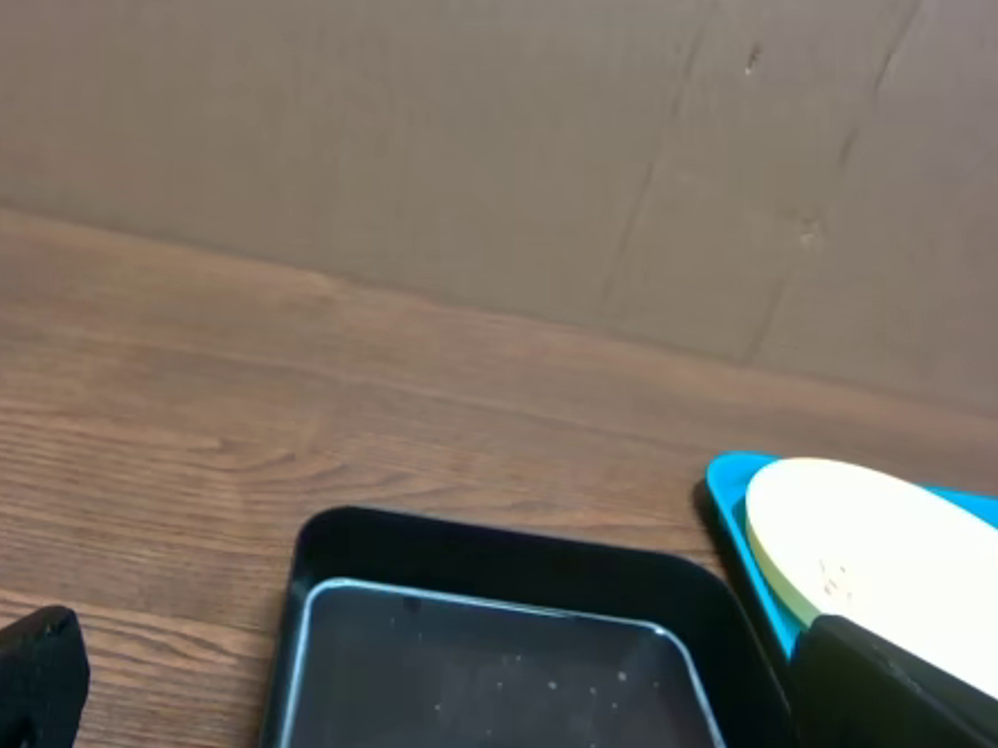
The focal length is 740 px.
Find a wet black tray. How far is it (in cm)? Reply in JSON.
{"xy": [508, 661], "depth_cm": 30.3}
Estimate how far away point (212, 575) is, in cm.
31.2
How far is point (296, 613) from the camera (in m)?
0.294
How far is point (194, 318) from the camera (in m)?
0.494
